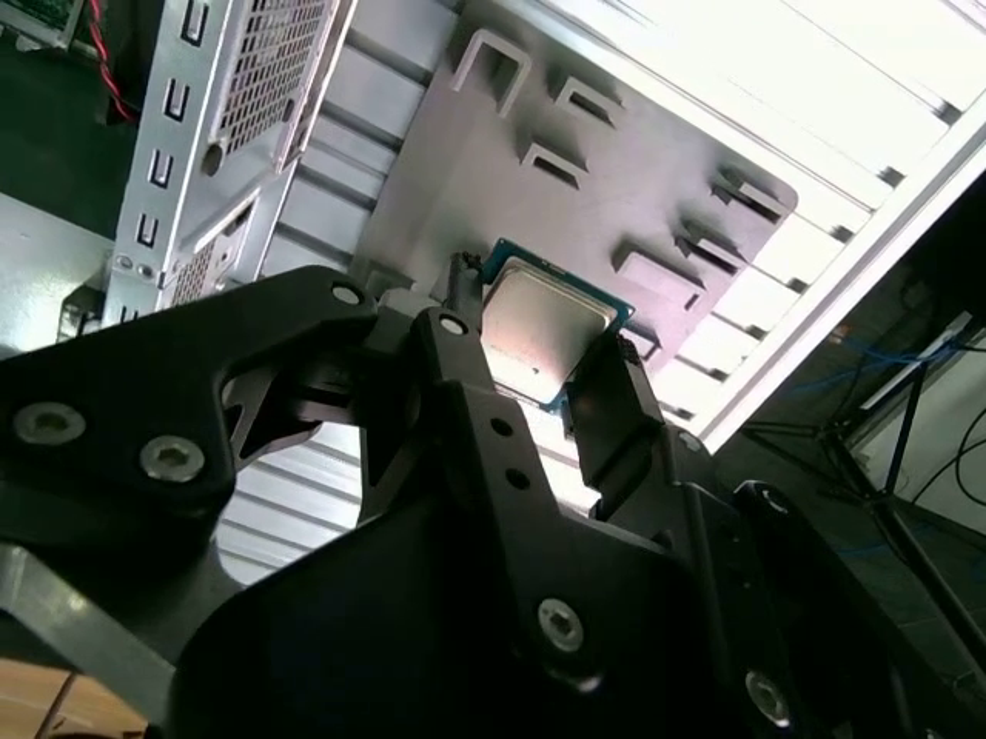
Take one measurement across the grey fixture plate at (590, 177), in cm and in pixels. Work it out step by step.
Real size: about 21.5 cm
Opposite edges: (409, 132), (728, 287)
Size in the image = sqrt((728 - 409)^2 + (287 - 132)^2) = 355 px
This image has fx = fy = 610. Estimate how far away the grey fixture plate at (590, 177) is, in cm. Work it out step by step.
Depth = focal length * real size / size in the image = 610 * 21.5 / 355 = 36.9 cm
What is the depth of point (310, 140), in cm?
34.6
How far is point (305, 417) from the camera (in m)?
0.11
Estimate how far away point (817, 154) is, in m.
0.34
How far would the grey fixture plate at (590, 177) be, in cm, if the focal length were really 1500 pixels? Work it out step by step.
Depth = focal length * real size / size in the image = 1500 * 21.5 / 355 = 90.8 cm
